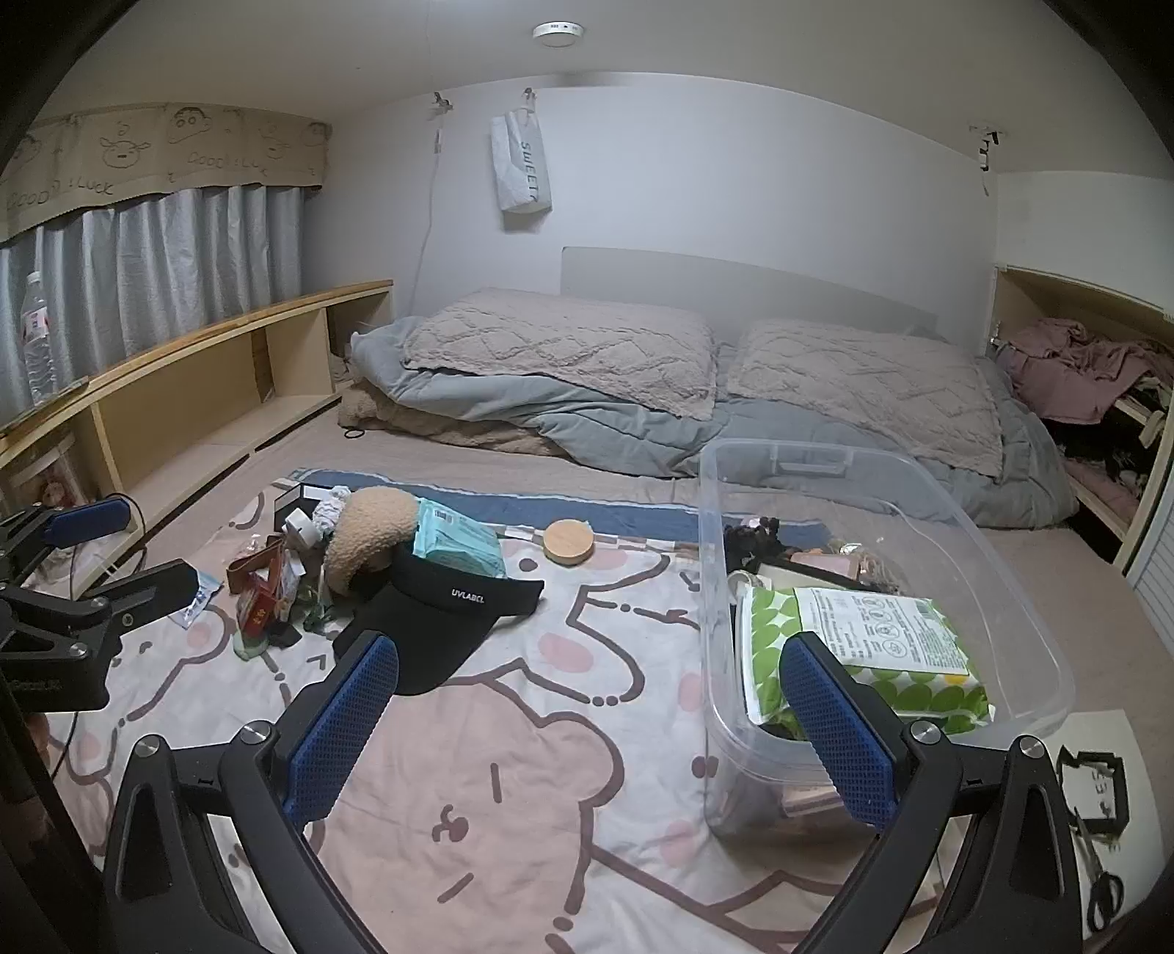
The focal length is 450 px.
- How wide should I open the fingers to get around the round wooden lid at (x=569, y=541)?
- 6.6 cm
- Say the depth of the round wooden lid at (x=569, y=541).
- 59.7 cm
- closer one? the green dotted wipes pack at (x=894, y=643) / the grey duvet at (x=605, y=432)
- the green dotted wipes pack
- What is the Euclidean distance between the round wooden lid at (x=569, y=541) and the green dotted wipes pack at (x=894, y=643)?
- 43.2 cm
